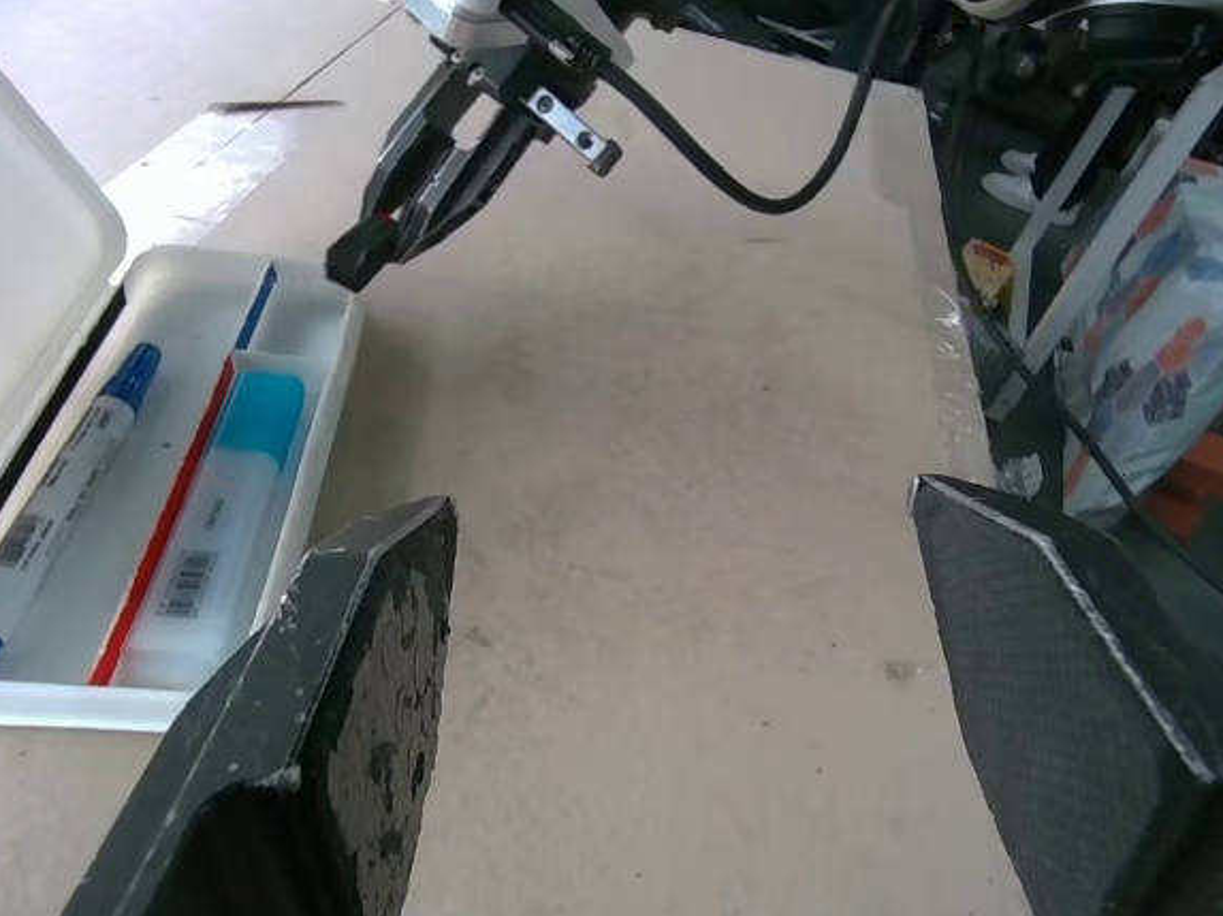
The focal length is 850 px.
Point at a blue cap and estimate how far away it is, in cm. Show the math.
Location: (261, 413)
Edge pixels: (226, 403), (296, 424)
Size in pixels = sqrt((296 - 226)^2 + (424 - 403)^2) = 73 px
Actual size ≈ 2.5 cm
Depth = focal length * actual size / size in pixels = 850 * 2.5 / 73 = 29.1 cm
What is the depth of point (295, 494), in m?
0.254
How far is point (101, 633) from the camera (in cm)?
22.1
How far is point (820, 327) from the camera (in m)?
0.384
